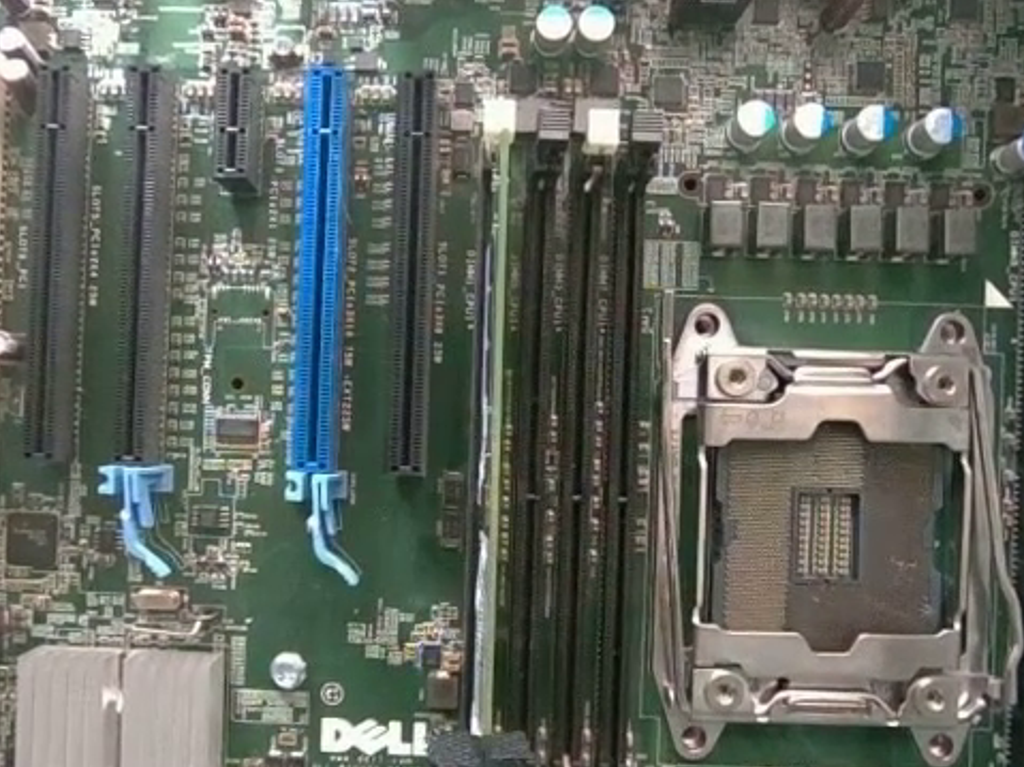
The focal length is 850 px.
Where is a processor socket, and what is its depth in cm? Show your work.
Position in the image: (828, 533)
Endpoints: (826, 723), (839, 354)
Size in pixels = √((839 − 826)² + (723 − 354)²) = 369 px
True size ≈ 8.3 cm
Depth = focal length × true size / size in pixels = 850 × 8.3 / 369 = 19.1 cm
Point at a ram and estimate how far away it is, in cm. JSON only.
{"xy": [499, 439], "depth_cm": 18.8}
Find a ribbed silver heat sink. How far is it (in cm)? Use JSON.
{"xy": [114, 744], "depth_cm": 18.7}
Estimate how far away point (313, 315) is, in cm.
18.6
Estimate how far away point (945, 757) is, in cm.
18.9
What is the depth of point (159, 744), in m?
0.185
